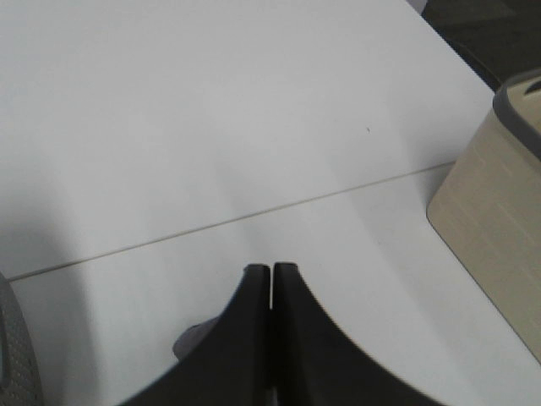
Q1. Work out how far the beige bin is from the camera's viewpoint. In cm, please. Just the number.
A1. 46.0

